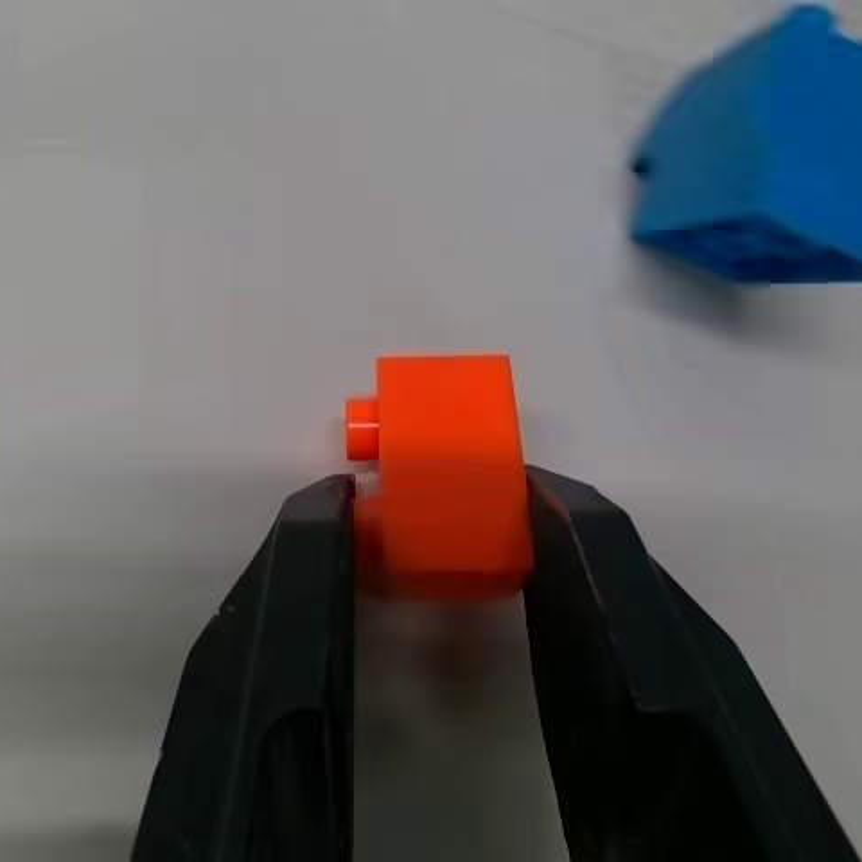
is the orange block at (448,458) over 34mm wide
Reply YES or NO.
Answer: NO
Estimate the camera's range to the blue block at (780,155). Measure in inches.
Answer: The blue block at (780,155) sits about 3.9in away.
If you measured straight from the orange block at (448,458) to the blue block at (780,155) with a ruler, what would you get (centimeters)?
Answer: Roughly 6.7cm in a straight line.
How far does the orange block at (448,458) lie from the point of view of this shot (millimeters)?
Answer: The camera is 87mm from the orange block at (448,458).
